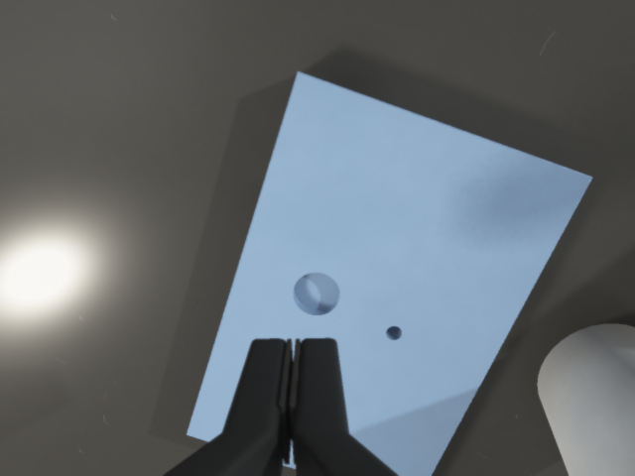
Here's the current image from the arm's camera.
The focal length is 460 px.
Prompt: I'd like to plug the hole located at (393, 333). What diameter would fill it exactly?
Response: ~6mm

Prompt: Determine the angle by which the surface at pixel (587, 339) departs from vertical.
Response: ~8°

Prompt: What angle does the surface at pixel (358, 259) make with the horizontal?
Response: ~0°

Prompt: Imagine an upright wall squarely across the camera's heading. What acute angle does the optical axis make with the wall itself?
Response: ~18°

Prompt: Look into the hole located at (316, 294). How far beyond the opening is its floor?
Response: ~5mm

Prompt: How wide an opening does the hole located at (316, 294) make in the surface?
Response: ~19mm

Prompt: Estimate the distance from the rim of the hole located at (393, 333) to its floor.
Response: ~6mm

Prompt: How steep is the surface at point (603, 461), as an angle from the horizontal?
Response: ~82°

